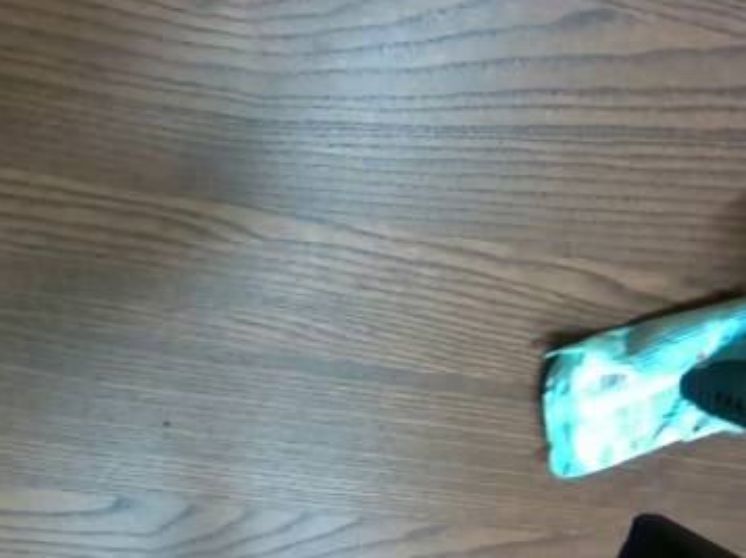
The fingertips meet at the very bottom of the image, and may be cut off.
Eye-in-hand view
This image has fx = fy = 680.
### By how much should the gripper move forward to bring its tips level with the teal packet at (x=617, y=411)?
0.23 m

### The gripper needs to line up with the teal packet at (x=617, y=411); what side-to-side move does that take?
right: 0.17 m

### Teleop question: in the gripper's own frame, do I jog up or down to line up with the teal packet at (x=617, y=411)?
down

